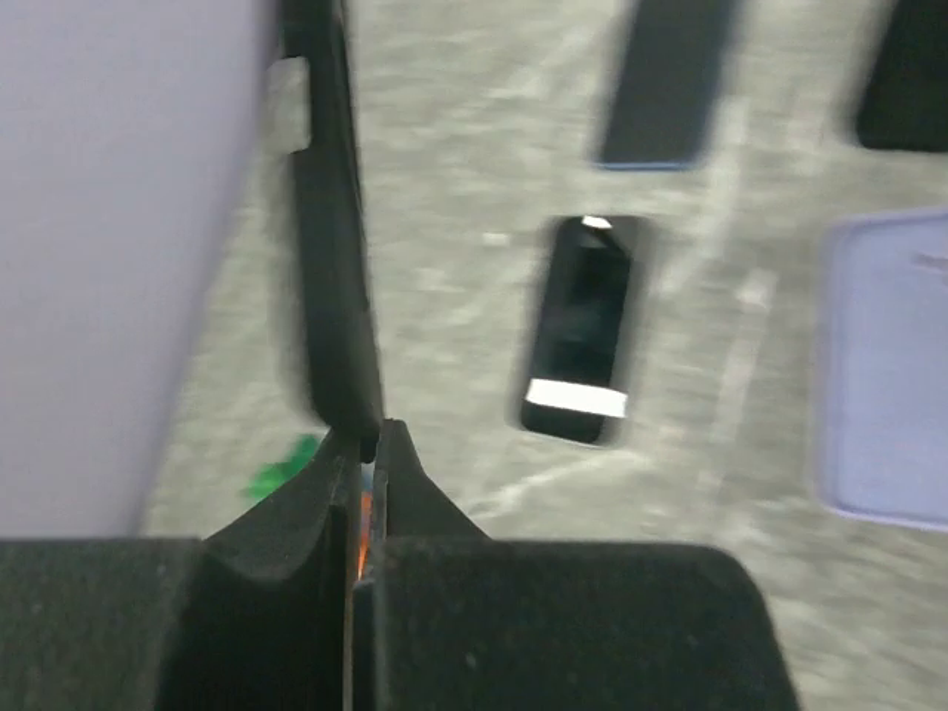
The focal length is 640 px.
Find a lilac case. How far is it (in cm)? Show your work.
Pixel: (914, 384)
Edge pixels: (914, 212), (914, 526)
Size in the image = 526 − 212 = 314 px
Actual size ≈ 15.4 cm
Distance from the camera = focal length × actual size ÷ size in the image = 640 × 15.4 ÷ 314 = 31.4 cm
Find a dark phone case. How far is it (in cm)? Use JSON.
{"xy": [631, 228], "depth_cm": 40.8}
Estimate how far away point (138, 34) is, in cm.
61.1
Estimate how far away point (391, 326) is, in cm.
51.6
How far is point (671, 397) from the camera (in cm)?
37.3
